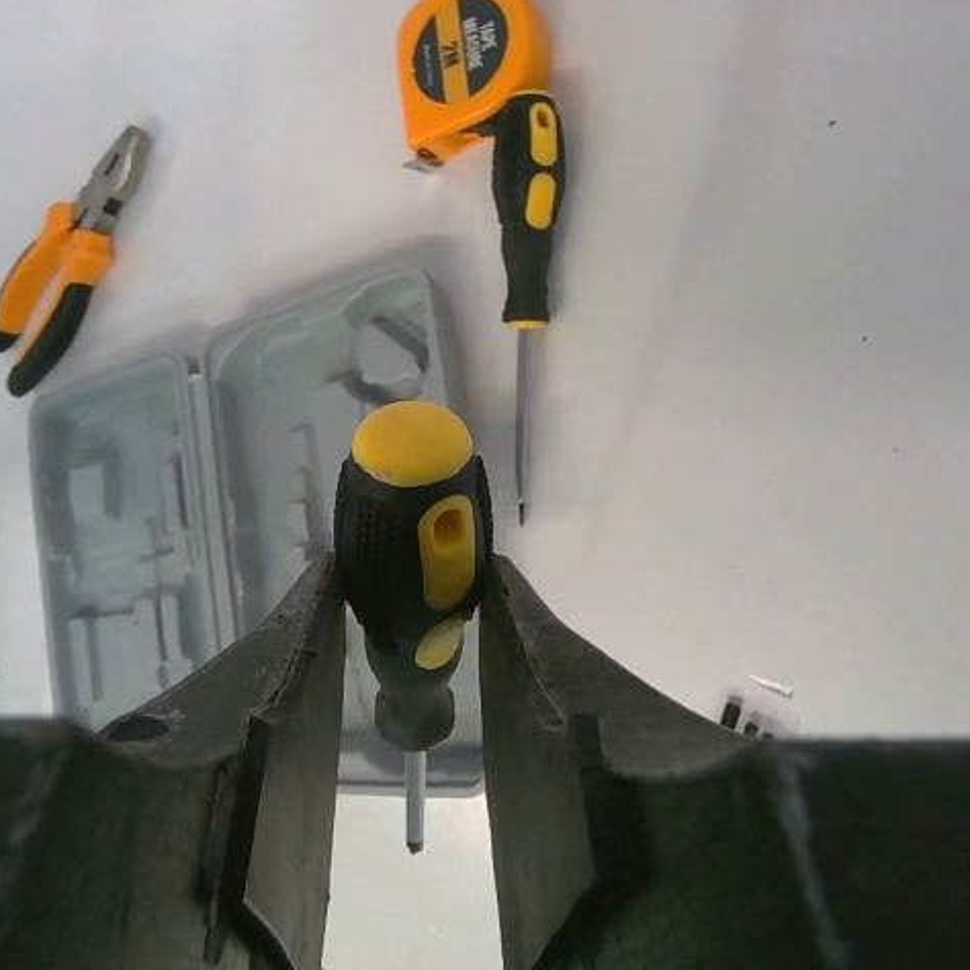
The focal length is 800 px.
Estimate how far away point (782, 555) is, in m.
0.256
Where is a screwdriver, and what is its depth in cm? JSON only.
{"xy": [528, 129], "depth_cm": 27.9}
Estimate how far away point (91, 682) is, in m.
0.409
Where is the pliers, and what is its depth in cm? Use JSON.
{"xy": [41, 303], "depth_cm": 44.6}
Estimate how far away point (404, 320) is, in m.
0.319
